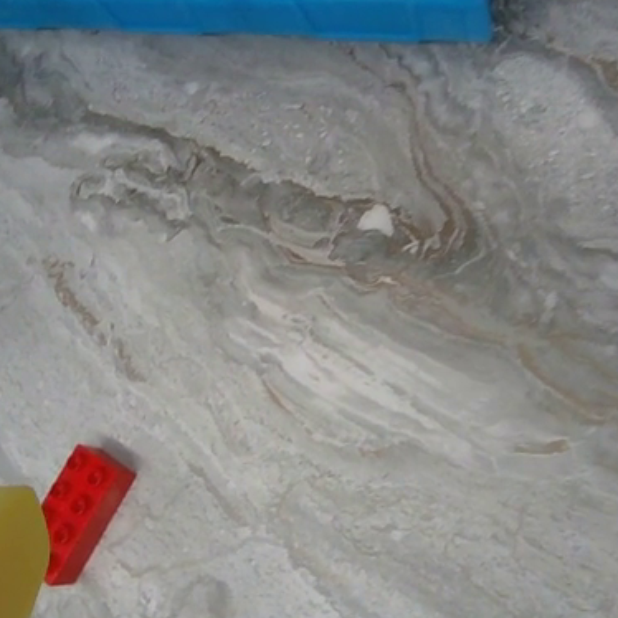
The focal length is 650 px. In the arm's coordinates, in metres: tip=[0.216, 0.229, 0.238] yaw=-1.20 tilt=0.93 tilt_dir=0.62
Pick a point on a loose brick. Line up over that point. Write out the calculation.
Loose brick: at (83, 511)
Going straight down, the gripper lands at: (506, 550)
Error right in the picture ≈ -0.207 m
Error up in the picture ≈ 0.024 m
Picture right, in the arm's axes = (cos(yaw), sin(yaw)) = (cos(-1.20), sin(-1.20)) = (0.362, -0.932)
Picture up, in the arm's axes = (-sin(yaw), cos(yaw)) = (0.932, 0.362)
Move = error right × picture right + error up × picture up = -0.207 × (0.362, -0.932) + 0.024 × (0.932, 0.362) = (-0.053, 0.202) m
New position = tip + move = (0.216, 0.229) + (-0.053, 0.202) = (0.163, 0.431) m
Distance to move = √((-0.053)² + 0.202²) = 0.209 m
Lined up already (within 0.02 m)? 0.209 ≥ 0.02, so no
